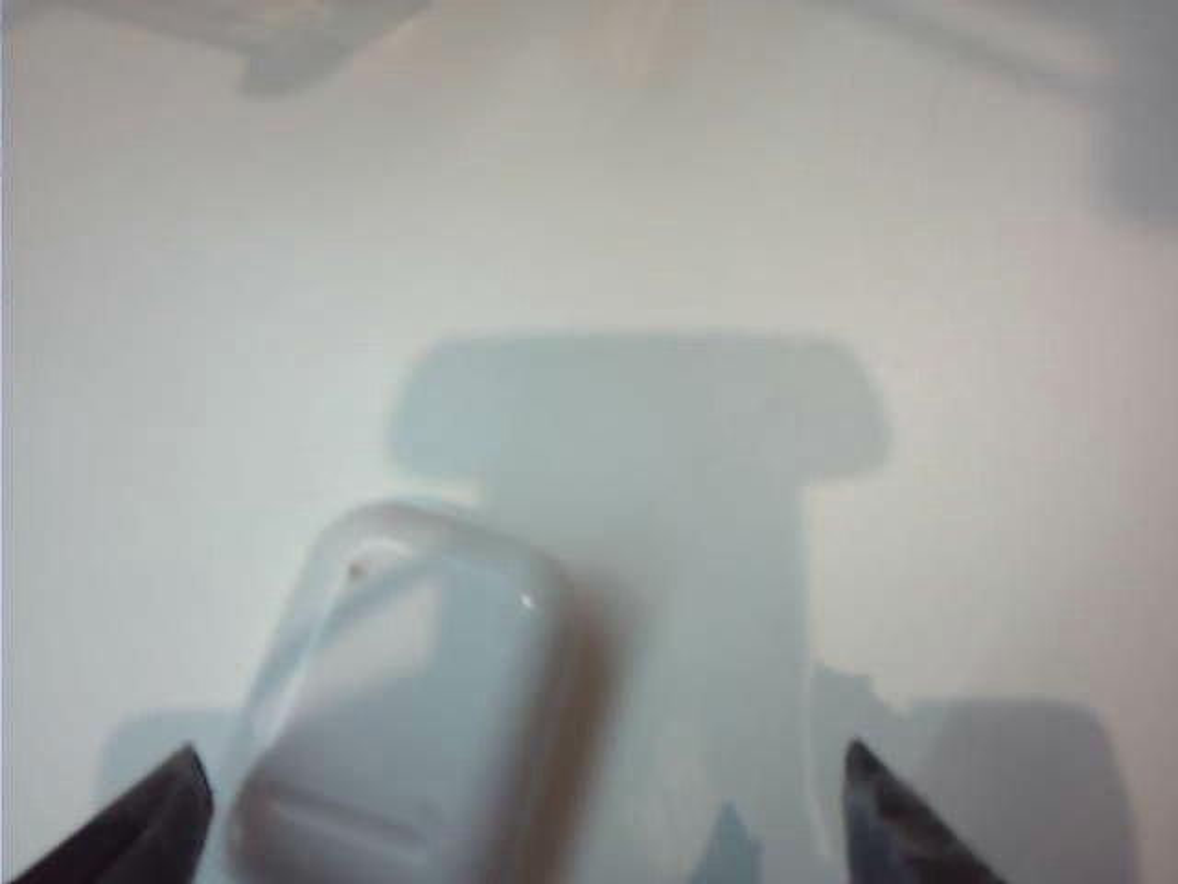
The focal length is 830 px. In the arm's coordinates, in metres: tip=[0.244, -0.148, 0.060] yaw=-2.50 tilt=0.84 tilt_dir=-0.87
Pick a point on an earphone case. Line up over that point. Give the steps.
Earphone case: at (396, 708)
Spot straight below the gripper: (550, 770)
Gap right in the image ≈ -0.020 m
Gap up in the image ≈ 0.009 m
Image right, in the arm's axes = (cos(yaw), sin(yaw)) = (cos(-2.50), sin(-2.50)) = (-0.801, -0.598)
Image up, in the arm's axes = (-sin(yaw), cos(yaw)) = (0.598, -0.801)
Move = gap right × image right + gap up × image up = -0.020 × (-0.801, -0.598) + 0.009 × (0.598, -0.801) = (0.021, 0.005) m
Goal = tip + move = (0.244, -0.148) + (0.021, 0.005) = (0.265, -0.143) m
Length of the move = √(0.021² + 0.005²) = 0.022 m
Lined up already (within 0.02 m)? 0.022 ≥ 0.02, so no
